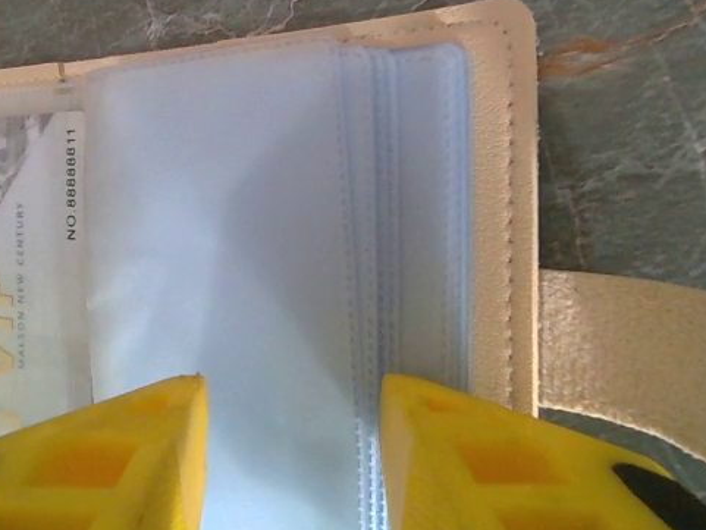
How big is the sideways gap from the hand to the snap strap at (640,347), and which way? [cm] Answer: Estimate: 5.0 centimetres to the right.
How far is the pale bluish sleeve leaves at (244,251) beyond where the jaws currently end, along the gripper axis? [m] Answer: 0.019 metres.
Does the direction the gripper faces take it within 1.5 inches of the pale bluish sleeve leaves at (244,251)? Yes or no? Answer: Yes.
